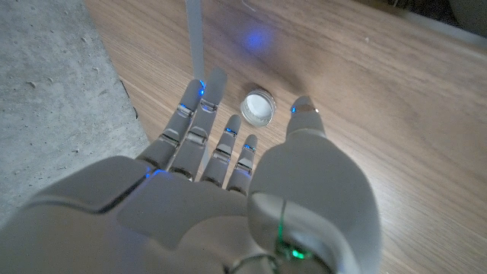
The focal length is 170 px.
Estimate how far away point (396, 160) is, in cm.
14.7
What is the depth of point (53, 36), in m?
0.248
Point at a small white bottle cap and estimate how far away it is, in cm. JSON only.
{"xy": [258, 108], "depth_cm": 18.8}
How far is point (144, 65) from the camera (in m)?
0.271
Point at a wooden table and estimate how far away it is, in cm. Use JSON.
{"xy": [395, 114], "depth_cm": 12.6}
